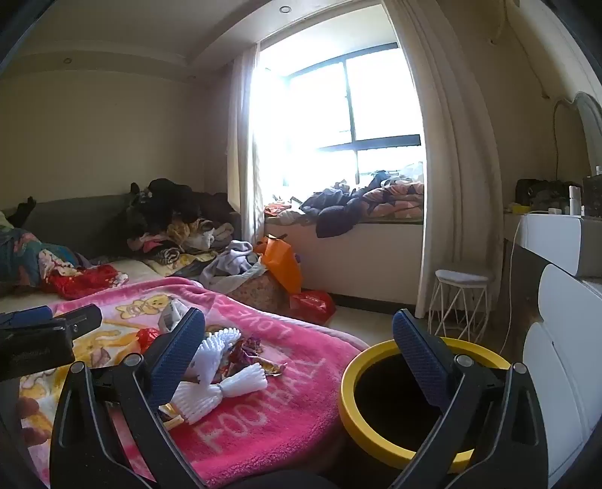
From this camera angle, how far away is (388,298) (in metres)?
1.501

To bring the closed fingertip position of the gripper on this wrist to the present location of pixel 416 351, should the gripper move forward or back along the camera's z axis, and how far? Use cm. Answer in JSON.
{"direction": "back", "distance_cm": 4.9}

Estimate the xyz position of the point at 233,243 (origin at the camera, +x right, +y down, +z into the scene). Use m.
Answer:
(-0.487, -0.027, 1.662)

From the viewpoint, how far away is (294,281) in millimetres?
1693

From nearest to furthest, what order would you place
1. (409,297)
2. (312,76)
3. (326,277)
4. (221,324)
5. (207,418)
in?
(207,418), (221,324), (409,297), (326,277), (312,76)

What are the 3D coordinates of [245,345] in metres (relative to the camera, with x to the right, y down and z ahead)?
(-0.095, 0.174, 0.372)

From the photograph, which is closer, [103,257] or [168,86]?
[103,257]

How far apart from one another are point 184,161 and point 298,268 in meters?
1.955

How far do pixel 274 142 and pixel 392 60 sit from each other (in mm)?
1696

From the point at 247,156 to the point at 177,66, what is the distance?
1.674 m

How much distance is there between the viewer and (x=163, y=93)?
79.26 inches

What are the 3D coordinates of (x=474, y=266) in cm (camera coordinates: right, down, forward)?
(93.3, 10.5, 97.1)

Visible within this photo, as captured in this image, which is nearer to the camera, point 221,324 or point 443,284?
point 221,324

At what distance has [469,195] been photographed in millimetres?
1014

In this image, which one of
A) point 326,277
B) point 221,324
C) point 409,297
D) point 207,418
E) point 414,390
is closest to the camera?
point 207,418

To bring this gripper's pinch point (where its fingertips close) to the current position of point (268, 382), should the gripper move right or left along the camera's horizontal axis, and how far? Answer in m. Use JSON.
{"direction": "left", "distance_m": 0.046}

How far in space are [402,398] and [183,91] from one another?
342.6 centimetres

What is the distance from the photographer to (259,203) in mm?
2032

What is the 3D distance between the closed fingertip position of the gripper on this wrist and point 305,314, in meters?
1.485

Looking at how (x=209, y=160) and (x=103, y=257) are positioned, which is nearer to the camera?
(x=103, y=257)

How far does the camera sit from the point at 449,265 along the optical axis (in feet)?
3.444

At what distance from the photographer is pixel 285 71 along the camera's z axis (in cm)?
242.9

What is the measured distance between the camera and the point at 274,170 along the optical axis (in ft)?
7.755

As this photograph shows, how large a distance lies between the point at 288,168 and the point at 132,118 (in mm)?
2024

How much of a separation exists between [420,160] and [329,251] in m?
0.971

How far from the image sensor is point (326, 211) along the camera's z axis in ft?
5.411

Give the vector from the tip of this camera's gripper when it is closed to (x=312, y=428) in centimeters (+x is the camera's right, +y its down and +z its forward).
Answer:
(1.5, 17.9, 8.3)
